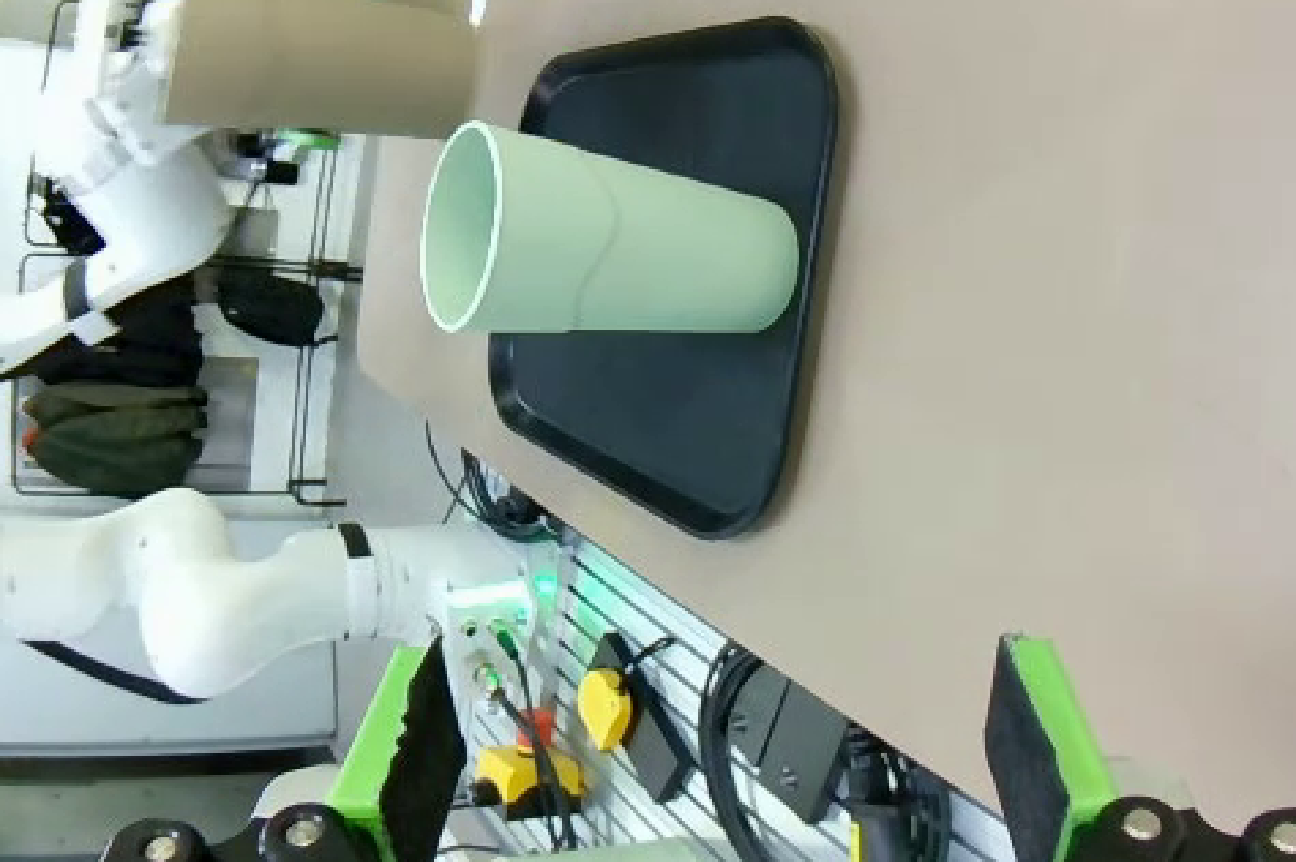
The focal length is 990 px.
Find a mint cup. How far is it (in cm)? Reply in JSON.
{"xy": [549, 235], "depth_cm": 37.7}
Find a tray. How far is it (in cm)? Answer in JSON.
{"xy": [678, 418], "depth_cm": 54.5}
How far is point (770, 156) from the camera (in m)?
0.484
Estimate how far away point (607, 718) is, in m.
0.809
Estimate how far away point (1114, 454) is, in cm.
32.4
